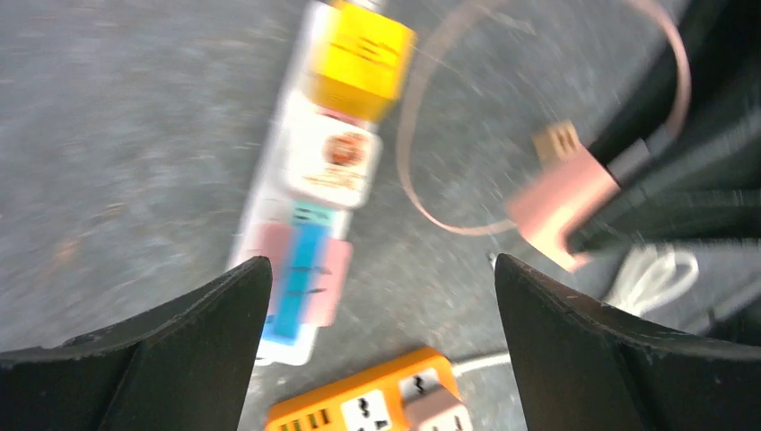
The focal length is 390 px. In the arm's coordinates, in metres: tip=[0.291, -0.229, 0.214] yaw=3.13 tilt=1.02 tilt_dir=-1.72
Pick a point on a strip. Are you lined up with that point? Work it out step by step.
Strip: at (269, 193)
Spot straight below the gripper: (346, 265)
Error right in the picture: about -0.056 m
Error up in the picture: about 0.057 m
Picture right, in the arm's axes = (cos(yaw), sin(yaw)) = (cos(3.13), sin(3.13)) = (-1.000, 0.012)
Picture up, in the arm's axes = (-sin(yaw), cos(yaw)) = (-0.012, -1.000)
Move = error right * picture right + error up * picture up = -0.056 * (-1.000, 0.012) + 0.057 * (-0.012, -1.000) = (0.055, -0.058) m
Target = tip + move = (0.291, -0.229) + (0.055, -0.058) = (0.346, -0.287) m
Distance to move = sqrt(0.055^2 + (-0.058)^2) = 0.080 m
Lined up (within 0.02 m)? 0.080 >= 0.02, so no
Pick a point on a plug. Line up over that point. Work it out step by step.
Plug: at (562, 202)
Spot straight below the gripper: (346, 265)
Error right in the picture: about 0.073 m
Error up in the picture: about 0.025 m
Picture right, in the arm's axes = (cos(yaw), sin(yaw)) = (cos(3.13), sin(3.13)) = (-1.000, 0.012)
Picture up, in the arm's axes = (-sin(yaw), cos(yaw)) = (-0.012, -1.000)
Move = error right * picture right + error up * picture up = 0.073 * (-1.000, 0.012) + 0.025 * (-0.012, -1.000) = (-0.073, -0.024) m
Target = tip + move = (0.291, -0.229) + (-0.073, -0.024) = (0.218, -0.253) m
Distance to move = sqrt((-0.073)^2 + (-0.024)^2) = 0.077 m
Lined up before moving (within 0.02 m)? 0.077 >= 0.02, so no
